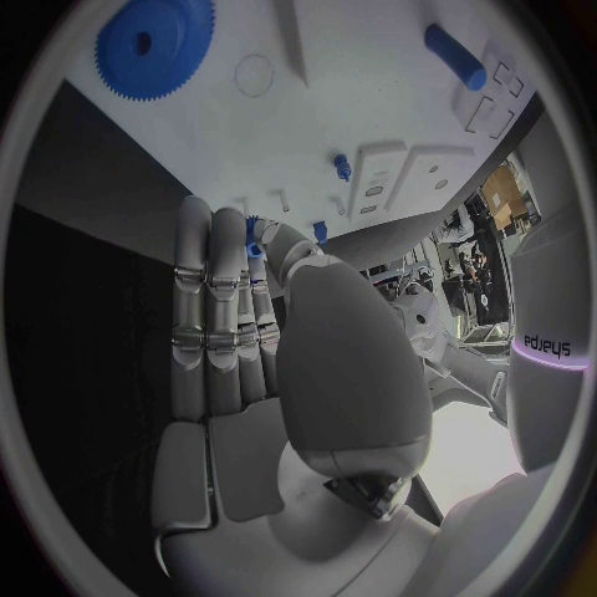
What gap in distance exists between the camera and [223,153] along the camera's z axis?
0.104 meters

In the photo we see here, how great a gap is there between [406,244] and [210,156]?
0.535 metres

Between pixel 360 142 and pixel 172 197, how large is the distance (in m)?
0.182

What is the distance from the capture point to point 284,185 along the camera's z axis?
0.516ft

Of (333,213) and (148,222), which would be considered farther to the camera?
(333,213)

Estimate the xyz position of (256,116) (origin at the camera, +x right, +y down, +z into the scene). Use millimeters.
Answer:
(-25, -99, 87)

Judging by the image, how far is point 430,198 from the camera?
8.02 inches

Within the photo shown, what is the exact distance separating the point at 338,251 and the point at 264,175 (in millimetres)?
277

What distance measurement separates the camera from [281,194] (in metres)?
0.165

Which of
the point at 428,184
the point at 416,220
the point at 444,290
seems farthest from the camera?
the point at 444,290

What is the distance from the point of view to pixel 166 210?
0.136 metres

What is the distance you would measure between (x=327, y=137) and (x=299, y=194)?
0.066 m

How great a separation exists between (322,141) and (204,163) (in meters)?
0.098

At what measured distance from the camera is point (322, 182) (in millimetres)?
164

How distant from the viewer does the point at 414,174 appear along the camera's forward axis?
15.1 cm

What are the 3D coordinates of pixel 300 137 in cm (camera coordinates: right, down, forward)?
(0.5, -10.2, 11.0)

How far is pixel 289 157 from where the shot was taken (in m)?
0.126

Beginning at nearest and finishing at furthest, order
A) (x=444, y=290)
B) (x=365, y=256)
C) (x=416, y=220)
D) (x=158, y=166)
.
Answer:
1. (x=158, y=166)
2. (x=416, y=220)
3. (x=365, y=256)
4. (x=444, y=290)

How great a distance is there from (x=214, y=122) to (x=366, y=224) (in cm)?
26.2

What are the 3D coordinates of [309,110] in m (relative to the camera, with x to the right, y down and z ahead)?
(0.011, -0.106, 0.090)

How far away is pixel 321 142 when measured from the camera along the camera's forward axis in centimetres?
11.7

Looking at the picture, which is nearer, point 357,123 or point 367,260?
point 357,123

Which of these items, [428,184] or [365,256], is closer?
[428,184]
